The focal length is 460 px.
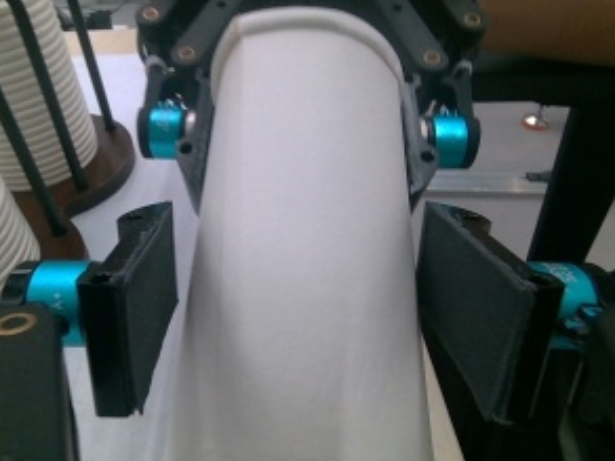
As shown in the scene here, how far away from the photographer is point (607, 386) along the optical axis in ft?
0.22

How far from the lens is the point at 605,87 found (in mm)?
332

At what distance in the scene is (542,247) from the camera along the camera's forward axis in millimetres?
469

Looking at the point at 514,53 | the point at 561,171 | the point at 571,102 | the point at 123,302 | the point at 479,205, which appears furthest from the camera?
the point at 479,205

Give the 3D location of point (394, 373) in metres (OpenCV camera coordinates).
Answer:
(0.015, 0.026, 0.084)

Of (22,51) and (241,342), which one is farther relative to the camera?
(22,51)

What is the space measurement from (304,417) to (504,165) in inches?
59.95

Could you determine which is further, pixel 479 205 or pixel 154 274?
pixel 479 205

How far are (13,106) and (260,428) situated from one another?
22.3 centimetres

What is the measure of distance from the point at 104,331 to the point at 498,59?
0.33 meters

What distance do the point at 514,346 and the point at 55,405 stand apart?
0.07 metres

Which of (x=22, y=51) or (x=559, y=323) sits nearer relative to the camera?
(x=559, y=323)

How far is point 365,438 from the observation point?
0.258 feet

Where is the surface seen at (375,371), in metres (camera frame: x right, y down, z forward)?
(0.012, 0.025, 0.083)

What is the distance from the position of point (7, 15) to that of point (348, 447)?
22.9 centimetres

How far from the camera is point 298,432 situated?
0.253ft

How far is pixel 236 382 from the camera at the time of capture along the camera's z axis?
0.08m

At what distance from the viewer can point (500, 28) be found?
0.922 feet

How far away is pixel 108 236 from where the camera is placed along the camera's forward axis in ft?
0.81

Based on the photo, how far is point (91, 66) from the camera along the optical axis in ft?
0.90

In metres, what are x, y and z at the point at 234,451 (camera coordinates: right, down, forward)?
(-0.012, 0.038, 0.077)

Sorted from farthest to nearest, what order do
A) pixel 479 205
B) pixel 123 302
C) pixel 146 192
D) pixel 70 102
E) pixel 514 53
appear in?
pixel 479 205 > pixel 514 53 > pixel 146 192 > pixel 70 102 > pixel 123 302

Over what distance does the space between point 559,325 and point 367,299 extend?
31mm
